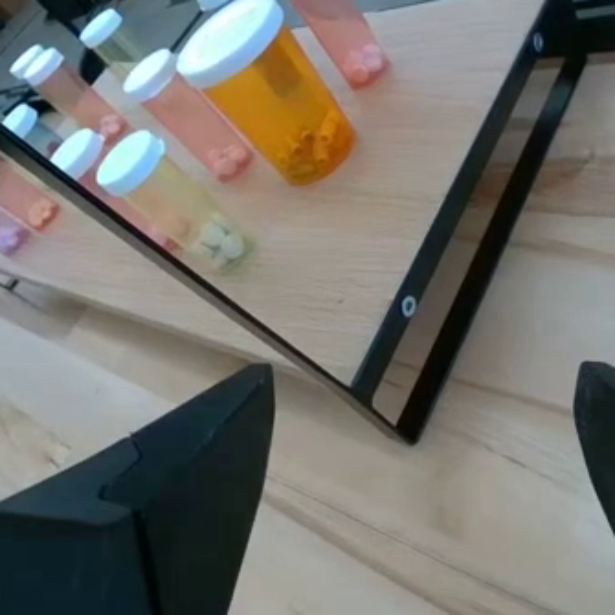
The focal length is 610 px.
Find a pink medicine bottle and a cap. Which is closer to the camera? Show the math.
Pink medicine bottle: at (158, 90), depth ~ 23.2 cm
Cap: at (232, 37), depth ~ 19.4 cm
Depths: 19.4 < 23.2
Answer: cap
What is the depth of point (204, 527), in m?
0.076
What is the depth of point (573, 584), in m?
0.172
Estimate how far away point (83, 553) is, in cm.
5.1
